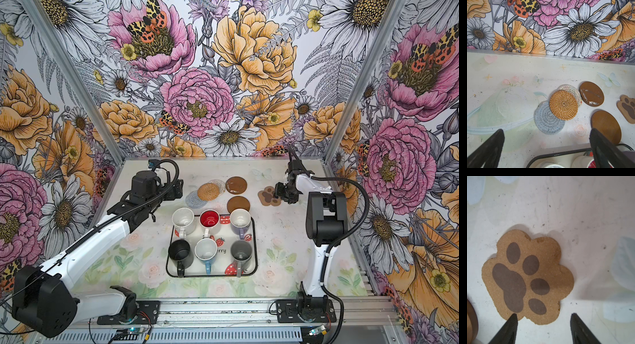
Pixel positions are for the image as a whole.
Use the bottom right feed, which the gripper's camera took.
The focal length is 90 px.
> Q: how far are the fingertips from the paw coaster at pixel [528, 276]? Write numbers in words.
Forty-seven millimetres
